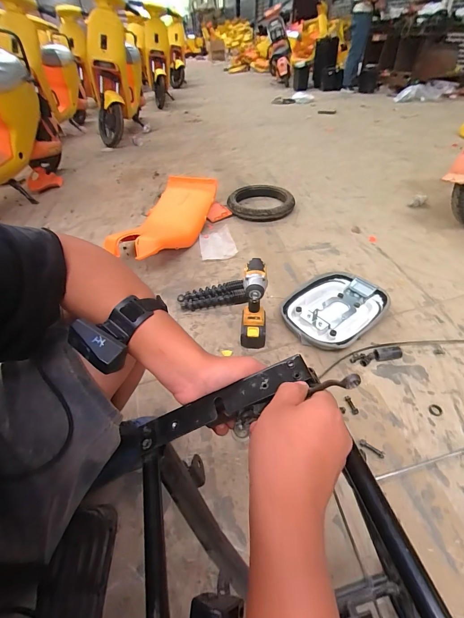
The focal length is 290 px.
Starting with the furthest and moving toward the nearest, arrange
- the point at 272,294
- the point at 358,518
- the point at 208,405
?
the point at 272,294
the point at 358,518
the point at 208,405

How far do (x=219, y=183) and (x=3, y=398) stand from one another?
1896 millimetres

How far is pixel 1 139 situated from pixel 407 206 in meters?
2.243

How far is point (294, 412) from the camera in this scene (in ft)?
0.778

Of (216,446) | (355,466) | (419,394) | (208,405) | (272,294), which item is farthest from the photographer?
(272,294)

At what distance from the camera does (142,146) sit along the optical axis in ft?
7.960

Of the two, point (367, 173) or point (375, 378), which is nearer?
point (375, 378)

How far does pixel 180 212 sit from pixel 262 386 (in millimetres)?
1332

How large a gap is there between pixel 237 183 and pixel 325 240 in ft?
2.889

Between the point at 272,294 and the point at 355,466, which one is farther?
the point at 272,294

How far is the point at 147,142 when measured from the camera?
249.1 centimetres

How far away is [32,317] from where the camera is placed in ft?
1.072

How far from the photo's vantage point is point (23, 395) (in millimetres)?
378

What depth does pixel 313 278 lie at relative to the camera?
1.091m

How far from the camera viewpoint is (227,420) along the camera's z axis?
0.351 meters

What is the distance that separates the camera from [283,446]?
0.706ft

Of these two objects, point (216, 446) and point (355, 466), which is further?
point (216, 446)

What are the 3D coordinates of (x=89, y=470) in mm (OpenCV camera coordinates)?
(-219, 248, 444)

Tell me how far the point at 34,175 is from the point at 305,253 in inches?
69.61

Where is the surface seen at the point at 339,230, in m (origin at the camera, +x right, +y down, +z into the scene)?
(0.532, -0.390, 1.437)

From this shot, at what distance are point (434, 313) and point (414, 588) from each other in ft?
3.285

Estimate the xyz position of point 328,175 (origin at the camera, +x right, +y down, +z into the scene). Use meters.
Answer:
(0.646, -0.901, 1.946)

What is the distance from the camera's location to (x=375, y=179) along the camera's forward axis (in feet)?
6.176
